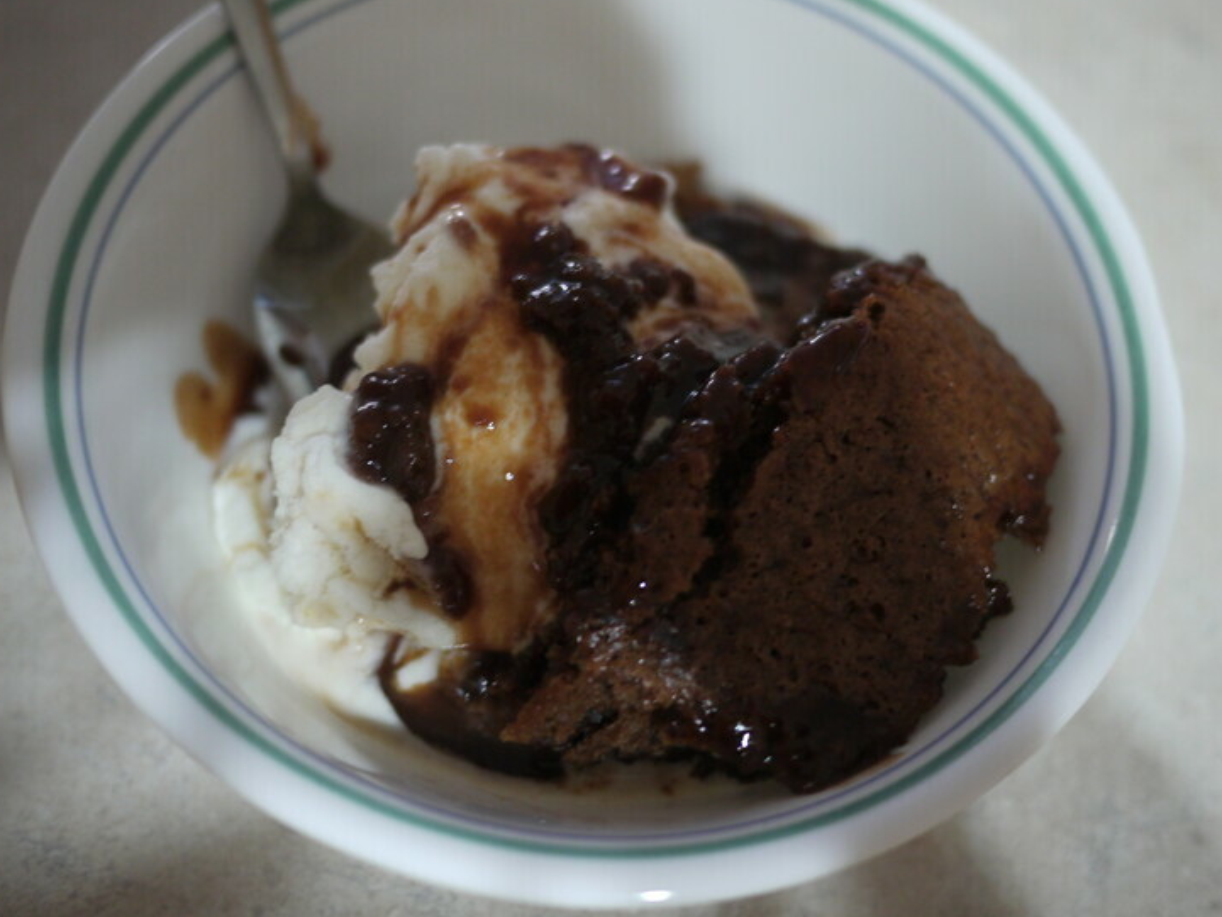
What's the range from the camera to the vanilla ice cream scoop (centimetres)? 24.5 cm
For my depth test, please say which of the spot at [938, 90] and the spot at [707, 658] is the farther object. the spot at [938, 90]
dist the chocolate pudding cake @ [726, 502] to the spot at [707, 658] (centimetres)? 2.1 cm
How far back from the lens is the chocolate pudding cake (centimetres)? 23.8 cm
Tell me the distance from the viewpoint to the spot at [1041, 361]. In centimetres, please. 27.0 cm
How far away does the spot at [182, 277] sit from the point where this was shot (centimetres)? 27.7 cm
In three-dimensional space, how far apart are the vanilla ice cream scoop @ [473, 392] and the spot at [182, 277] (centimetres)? 6.1 cm
